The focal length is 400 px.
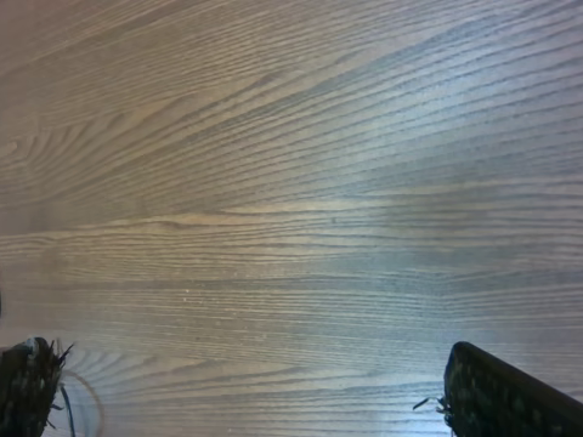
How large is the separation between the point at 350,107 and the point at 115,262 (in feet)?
1.04

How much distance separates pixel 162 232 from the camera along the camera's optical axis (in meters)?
0.42

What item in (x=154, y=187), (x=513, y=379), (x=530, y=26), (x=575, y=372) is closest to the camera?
(x=513, y=379)

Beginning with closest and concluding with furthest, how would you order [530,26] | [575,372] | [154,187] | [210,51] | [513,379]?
[513,379] → [530,26] → [575,372] → [210,51] → [154,187]

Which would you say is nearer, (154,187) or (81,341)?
(154,187)

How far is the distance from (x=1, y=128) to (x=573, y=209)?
2.055 feet

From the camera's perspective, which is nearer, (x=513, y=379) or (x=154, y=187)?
(x=513, y=379)

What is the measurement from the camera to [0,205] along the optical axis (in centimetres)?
50.8

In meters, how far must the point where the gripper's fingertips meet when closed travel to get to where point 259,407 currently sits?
0.36

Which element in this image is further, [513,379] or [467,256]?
[467,256]

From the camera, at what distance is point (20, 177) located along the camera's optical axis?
1.600 feet

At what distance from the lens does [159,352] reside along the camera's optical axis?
44.9 cm

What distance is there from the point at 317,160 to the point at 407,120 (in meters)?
0.08

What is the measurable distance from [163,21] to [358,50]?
203mm

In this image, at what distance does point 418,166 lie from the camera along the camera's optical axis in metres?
0.33

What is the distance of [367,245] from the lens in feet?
1.16

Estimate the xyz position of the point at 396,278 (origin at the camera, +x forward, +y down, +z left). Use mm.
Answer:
(349, 52, -90)

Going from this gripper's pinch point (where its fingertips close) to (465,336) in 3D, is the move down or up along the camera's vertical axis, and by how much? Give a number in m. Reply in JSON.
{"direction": "down", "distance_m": 0.063}

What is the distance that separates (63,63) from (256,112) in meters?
0.26

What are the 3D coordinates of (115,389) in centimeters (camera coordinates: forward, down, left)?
(48.3, 21.8, 22.3)

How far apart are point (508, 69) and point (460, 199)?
10.0cm

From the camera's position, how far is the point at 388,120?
33.3 centimetres

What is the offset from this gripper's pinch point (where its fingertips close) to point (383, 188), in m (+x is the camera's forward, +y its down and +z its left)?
(0.248, -0.060, -0.086)

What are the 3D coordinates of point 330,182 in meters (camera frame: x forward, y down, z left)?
(0.356, -0.032, -0.034)

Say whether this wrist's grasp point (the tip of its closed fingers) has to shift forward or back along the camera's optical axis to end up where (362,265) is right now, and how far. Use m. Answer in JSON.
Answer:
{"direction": "forward", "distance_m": 0.262}

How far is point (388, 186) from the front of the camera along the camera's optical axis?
0.34m

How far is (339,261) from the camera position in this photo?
36.3 cm
